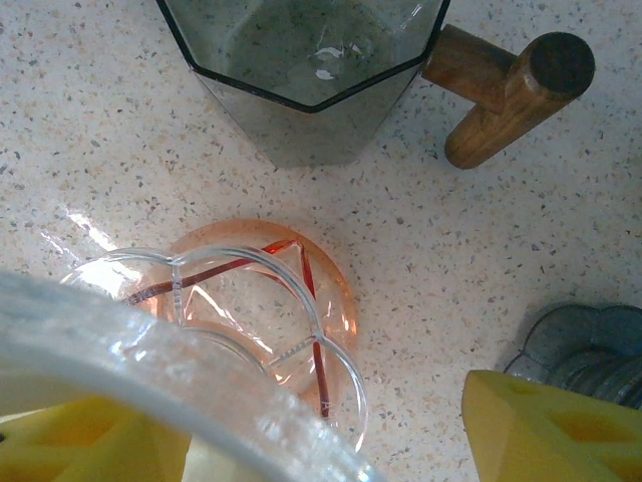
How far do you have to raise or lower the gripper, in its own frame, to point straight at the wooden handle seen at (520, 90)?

Up: 6.3cm.

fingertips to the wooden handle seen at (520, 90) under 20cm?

Yes.

